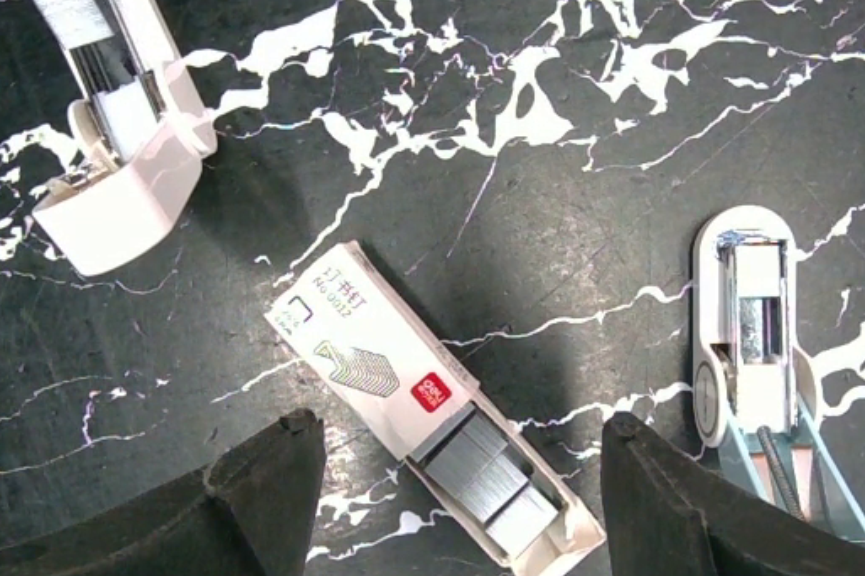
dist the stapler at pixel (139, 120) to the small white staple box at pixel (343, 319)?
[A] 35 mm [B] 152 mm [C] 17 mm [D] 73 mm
[D] 73 mm
